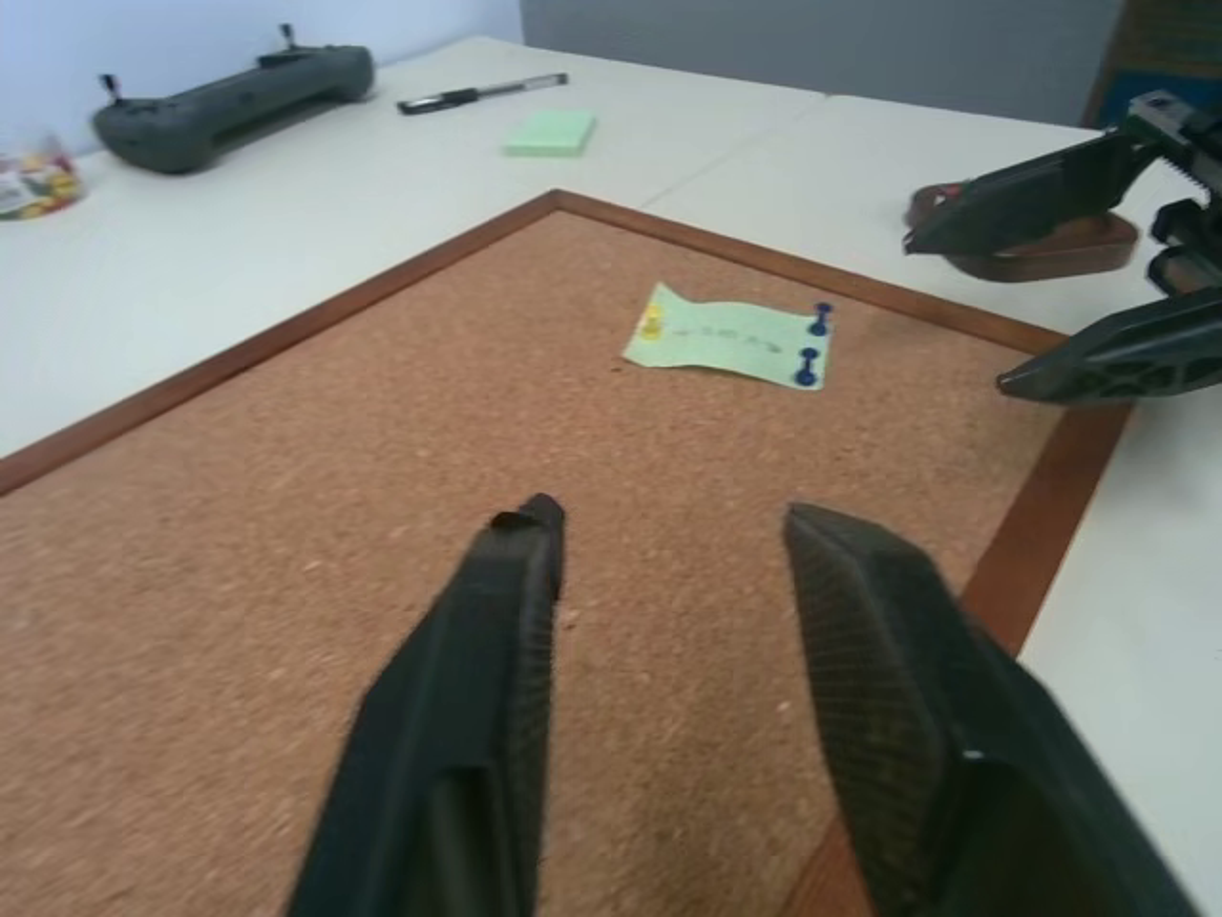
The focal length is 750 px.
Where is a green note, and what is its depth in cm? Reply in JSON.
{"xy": [745, 339], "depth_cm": 31.9}
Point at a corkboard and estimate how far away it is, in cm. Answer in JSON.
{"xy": [226, 545], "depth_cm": 24.3}
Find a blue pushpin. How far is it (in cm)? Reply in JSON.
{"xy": [804, 377], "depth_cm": 29.7}
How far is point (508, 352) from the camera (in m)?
0.32
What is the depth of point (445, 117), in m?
0.61
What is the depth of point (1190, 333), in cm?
19.7
